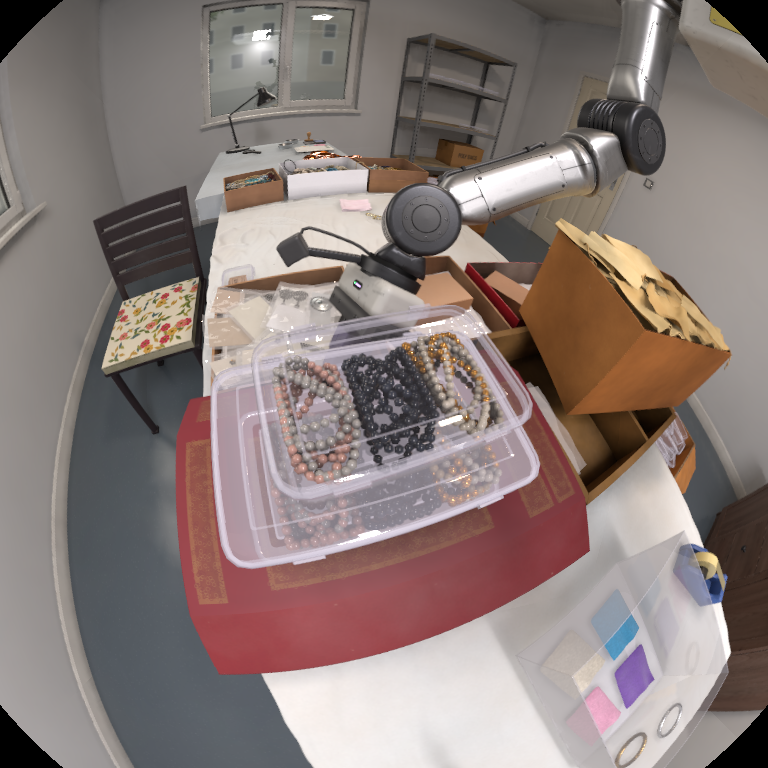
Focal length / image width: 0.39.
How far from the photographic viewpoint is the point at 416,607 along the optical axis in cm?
18.1

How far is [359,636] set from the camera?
16.7 cm

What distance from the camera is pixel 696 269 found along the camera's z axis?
130.7 cm

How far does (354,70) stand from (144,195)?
2.159m

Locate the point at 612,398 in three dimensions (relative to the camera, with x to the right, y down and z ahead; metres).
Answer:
(0.303, 0.019, 0.320)

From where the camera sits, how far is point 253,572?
17.4 cm

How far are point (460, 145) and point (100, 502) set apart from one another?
364.4 cm

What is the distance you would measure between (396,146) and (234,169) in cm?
196.0

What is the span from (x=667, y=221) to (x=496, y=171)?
8.894 feet

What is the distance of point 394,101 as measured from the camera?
1912 mm

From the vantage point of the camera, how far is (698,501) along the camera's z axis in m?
1.104

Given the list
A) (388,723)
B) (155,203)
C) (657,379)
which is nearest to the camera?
(388,723)

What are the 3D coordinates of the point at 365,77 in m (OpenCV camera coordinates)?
(-0.160, -2.657, 1.644)

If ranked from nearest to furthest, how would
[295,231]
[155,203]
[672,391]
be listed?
[672,391], [295,231], [155,203]

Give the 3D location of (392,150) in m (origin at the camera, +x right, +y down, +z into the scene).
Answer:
(0.083, -2.271, 2.323)

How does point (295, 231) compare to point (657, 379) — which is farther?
point (295, 231)

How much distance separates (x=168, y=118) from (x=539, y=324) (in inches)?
117.86

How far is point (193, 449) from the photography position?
22.2 centimetres

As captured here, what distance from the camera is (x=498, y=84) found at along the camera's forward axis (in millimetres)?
1871

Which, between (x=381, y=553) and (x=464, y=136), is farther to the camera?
(x=464, y=136)

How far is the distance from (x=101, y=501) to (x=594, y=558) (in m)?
1.654

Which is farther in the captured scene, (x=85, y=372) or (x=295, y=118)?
(x=295, y=118)

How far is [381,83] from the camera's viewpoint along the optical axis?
1.727 metres
